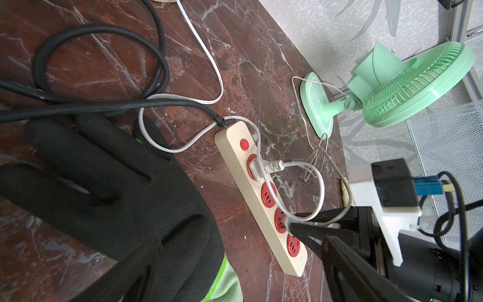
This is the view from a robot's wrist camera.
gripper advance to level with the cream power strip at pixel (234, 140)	14.8 cm
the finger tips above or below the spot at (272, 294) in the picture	Above
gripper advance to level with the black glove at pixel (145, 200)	5.4 cm
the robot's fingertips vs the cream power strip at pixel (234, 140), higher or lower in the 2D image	Lower
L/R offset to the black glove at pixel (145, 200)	Left: 8.5 cm
